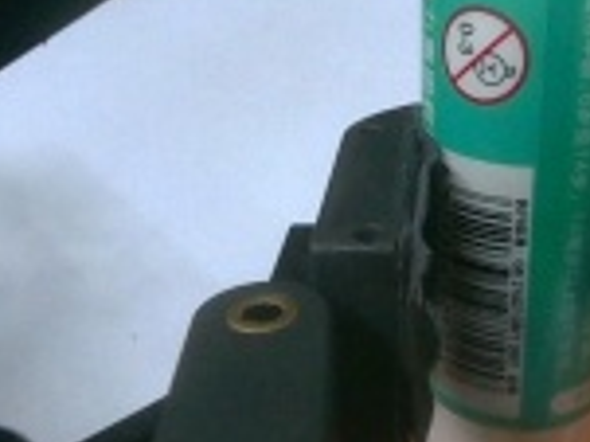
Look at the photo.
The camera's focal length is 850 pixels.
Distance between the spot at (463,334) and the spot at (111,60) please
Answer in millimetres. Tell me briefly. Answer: Close to 314mm.
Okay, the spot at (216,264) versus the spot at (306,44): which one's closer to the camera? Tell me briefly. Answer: Looks like the spot at (216,264).
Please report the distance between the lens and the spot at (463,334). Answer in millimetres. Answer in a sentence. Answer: The depth is 98mm.
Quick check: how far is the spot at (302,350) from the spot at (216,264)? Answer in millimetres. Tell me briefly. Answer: ~219mm
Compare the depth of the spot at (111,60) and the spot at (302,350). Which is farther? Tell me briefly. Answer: The spot at (111,60), by depth.
